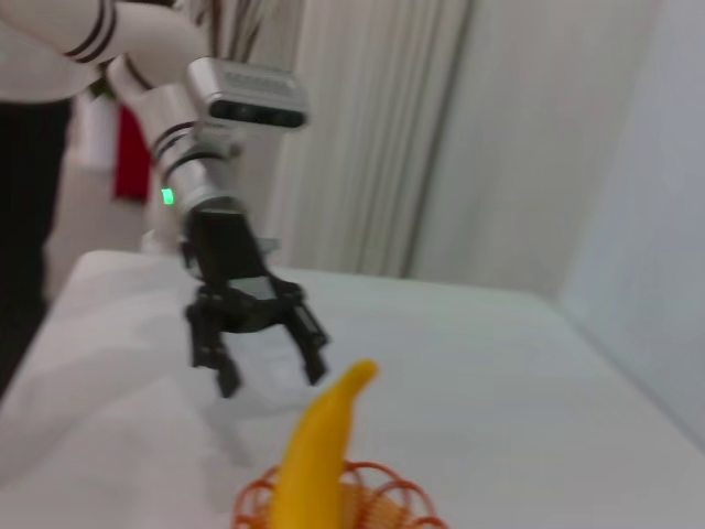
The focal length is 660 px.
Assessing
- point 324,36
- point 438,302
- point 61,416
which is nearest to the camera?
point 61,416

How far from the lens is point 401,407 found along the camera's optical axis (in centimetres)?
58.0

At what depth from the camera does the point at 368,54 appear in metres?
1.75

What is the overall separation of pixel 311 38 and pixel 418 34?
10.90 inches

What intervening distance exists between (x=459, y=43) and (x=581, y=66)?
0.65m

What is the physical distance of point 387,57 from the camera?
1751mm

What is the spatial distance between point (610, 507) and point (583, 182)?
2.255 feet

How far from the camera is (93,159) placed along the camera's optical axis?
3.42 meters

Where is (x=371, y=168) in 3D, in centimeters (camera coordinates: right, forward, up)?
(3.4, 187.2, 27.5)

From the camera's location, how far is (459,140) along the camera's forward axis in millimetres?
1661

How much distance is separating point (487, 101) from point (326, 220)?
0.62 meters

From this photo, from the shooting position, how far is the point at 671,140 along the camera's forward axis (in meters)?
0.73

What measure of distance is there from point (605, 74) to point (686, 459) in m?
0.68

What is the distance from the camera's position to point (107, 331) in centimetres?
61.4

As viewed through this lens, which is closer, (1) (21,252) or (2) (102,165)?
(1) (21,252)

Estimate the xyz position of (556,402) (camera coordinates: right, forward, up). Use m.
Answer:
(0.188, 0.640, -0.131)

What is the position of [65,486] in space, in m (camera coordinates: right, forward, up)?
(-0.183, 0.421, -0.138)

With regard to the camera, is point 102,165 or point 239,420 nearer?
point 239,420

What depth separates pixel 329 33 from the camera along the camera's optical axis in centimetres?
173.8

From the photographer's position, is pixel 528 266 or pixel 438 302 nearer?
pixel 438 302

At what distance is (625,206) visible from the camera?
78.7 centimetres

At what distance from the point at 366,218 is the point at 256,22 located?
995mm

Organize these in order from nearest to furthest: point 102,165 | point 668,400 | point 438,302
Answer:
point 668,400
point 438,302
point 102,165
